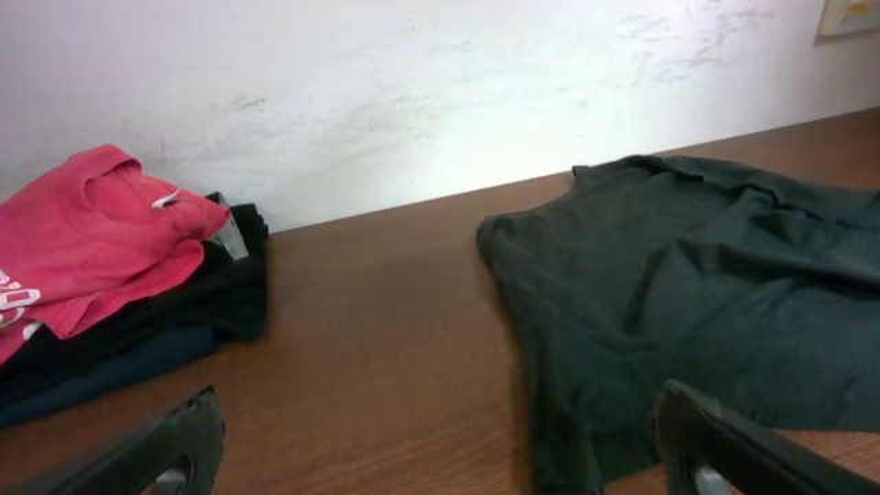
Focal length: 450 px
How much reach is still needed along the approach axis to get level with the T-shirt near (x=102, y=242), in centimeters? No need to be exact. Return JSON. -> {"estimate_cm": 26}
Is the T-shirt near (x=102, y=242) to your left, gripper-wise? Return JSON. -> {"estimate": true}
